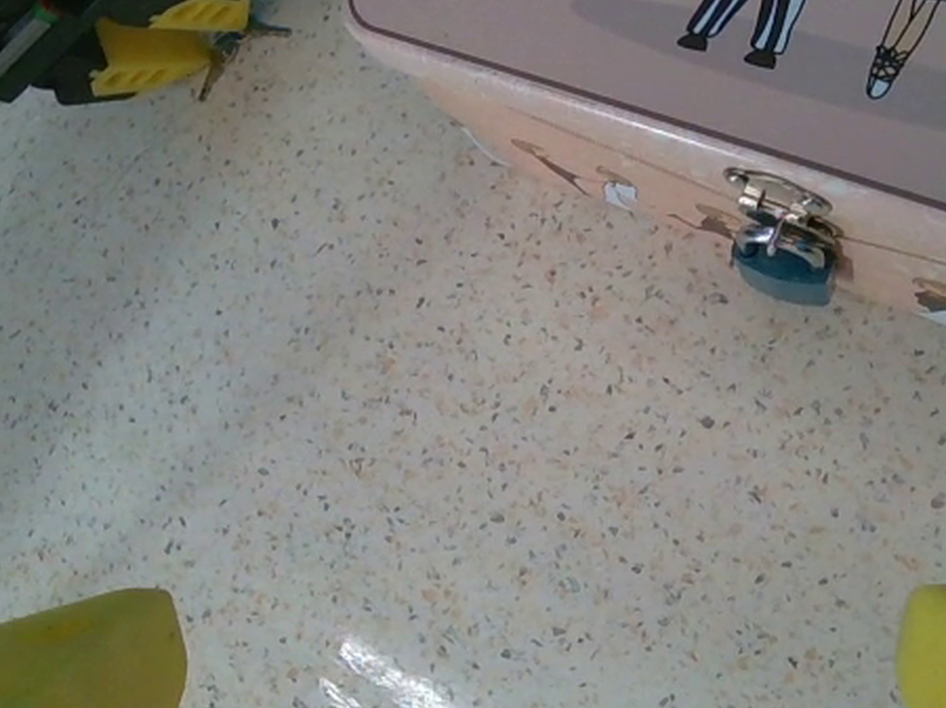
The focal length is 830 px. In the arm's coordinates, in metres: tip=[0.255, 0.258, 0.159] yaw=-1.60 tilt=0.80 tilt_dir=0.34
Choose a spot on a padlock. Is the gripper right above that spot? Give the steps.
Padlock: pixel (785, 265)
Going straight down, the gripper lands at: (721, 582)
Gap right in the picture ≈ 0.026 m
Gap up in the picture ≈ 0.075 m
Picture right, in the arm's axes = (cos(yaw), sin(yaw)) = (cos(-1.60), sin(-1.60)) = (-0.029, -1.000)
Picture up, in the arm's axes = (-sin(yaw), cos(yaw)) = (1.000, -0.029)
Move = gap right × picture right + gap up × picture up = 0.026 × (-0.029, -1.000) + 0.075 × (1.000, -0.029) = (0.074, -0.028) m
Goal = tip + move = (0.255, 0.258) + (0.074, -0.028) = (0.329, 0.230) m
Distance to move = √(0.074² + (-0.028)²) = 0.079 m
Lined up (within 0.02 m)? 0.079 ≥ 0.02, so no
